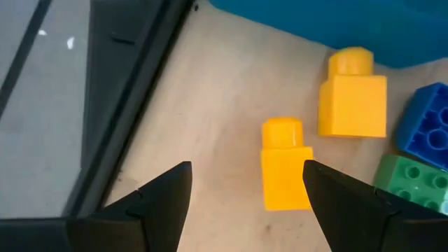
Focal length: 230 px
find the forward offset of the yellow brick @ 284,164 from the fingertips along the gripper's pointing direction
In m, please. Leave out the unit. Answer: 0.024
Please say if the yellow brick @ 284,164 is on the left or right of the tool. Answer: right
